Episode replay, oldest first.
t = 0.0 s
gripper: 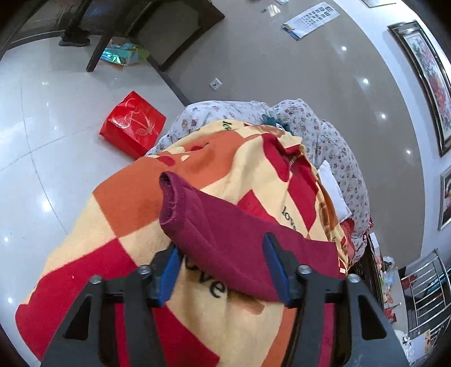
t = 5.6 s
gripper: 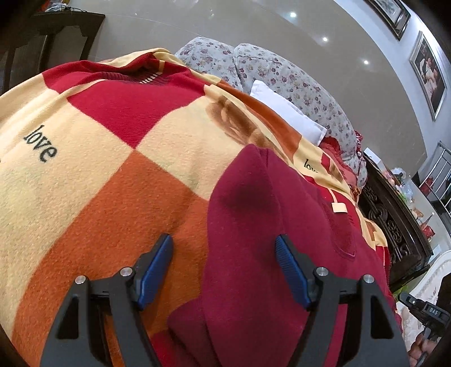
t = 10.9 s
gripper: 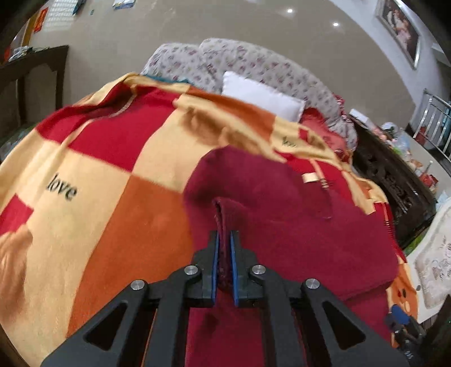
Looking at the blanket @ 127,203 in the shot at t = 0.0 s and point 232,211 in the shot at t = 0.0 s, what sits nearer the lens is the blanket @ 127,203 in the shot at t = 0.0 s.
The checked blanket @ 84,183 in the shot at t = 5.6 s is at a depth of 8.9 cm.
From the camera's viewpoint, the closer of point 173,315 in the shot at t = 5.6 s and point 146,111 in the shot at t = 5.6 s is point 173,315 in the shot at t = 5.6 s.
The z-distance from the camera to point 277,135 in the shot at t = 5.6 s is 38.4 cm.
